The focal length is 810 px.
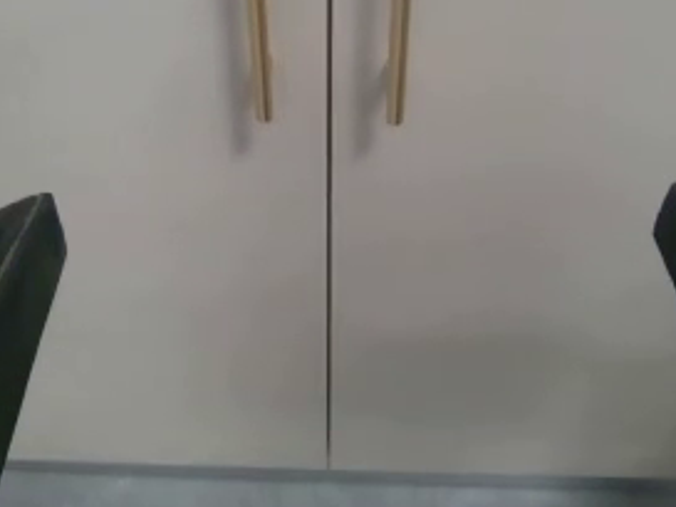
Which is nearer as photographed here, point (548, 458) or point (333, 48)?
point (333, 48)

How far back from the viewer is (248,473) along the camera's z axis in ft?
2.826

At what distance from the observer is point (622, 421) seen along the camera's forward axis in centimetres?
72.4

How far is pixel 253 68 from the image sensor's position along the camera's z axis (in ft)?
1.452

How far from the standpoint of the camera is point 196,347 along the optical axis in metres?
0.649

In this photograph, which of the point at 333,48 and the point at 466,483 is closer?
the point at 333,48

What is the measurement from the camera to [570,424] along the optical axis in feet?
2.387

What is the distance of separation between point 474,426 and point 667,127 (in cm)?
33.7

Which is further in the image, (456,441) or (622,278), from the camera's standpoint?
(456,441)

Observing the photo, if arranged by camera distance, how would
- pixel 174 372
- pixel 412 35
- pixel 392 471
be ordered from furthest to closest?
pixel 392 471 > pixel 174 372 > pixel 412 35

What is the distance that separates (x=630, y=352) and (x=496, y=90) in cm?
28.7

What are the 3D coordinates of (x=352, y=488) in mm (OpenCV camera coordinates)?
(14, 253, 863)

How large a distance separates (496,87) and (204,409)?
390 millimetres

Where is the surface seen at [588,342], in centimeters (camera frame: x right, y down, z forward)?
(19.8, 7.1, 64.8)

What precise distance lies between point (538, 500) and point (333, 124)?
54.8 cm

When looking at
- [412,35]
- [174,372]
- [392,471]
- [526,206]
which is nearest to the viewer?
[412,35]

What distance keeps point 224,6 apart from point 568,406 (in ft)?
1.522

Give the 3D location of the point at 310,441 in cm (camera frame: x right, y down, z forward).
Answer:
(-2.7, 17.5, 74.5)

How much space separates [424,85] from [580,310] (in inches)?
9.57

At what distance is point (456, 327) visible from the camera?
2.084 feet

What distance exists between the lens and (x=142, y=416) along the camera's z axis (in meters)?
0.715

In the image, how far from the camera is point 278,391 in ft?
2.264

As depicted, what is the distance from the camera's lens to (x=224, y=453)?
2.478 feet
